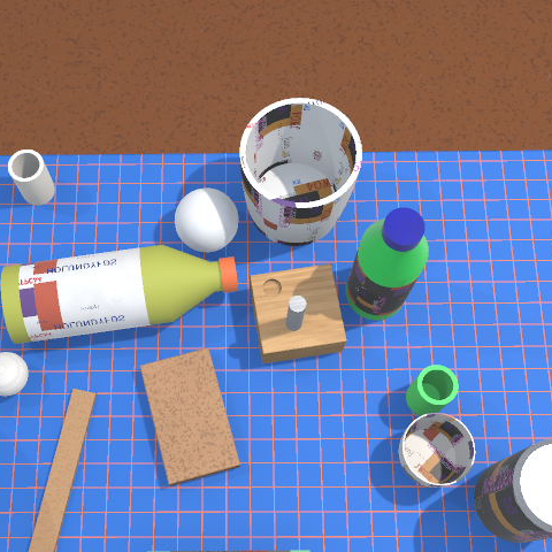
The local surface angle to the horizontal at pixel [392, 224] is 0 deg.
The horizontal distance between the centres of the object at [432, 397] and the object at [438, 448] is 5.0 centimeters.
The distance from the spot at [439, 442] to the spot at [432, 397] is 3.8 centimeters.
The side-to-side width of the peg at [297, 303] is 1.4 centimeters.
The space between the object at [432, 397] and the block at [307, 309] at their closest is 6.4 centimeters.
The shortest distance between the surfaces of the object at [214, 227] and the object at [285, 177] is 1.0 centimeters.
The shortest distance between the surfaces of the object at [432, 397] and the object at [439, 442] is 0.5 centimeters.
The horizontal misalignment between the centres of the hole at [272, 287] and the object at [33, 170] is 24.1 centimeters.
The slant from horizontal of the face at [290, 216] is 88 deg.
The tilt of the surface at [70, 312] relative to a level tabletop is 42 deg.
